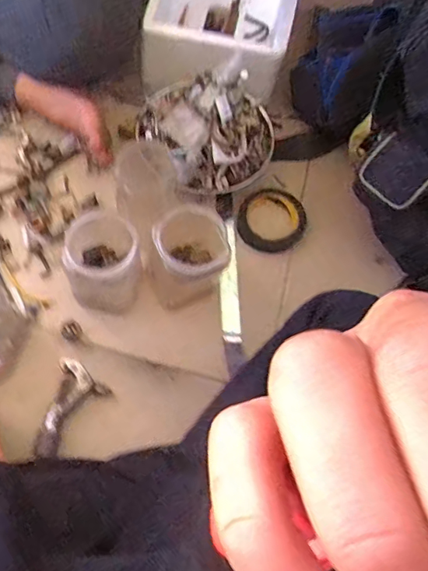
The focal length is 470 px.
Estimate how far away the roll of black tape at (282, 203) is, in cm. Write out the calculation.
Opposite edges: (235, 222), (307, 222)
Real size: about 11.2 cm
Size in the image = 307 - 235 = 72 px
Distance = focal length * real size / size in the image = 470 * 11.2 / 72 = 73.1 cm
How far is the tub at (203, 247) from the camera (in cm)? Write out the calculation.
Opposite edges: (183, 204), (183, 306)
Real size: about 14.3 cm
Size in the image = 306 - 204 = 102 px
Distance = focal length * real size / size in the image = 470 * 14.3 / 102 = 65.9 cm
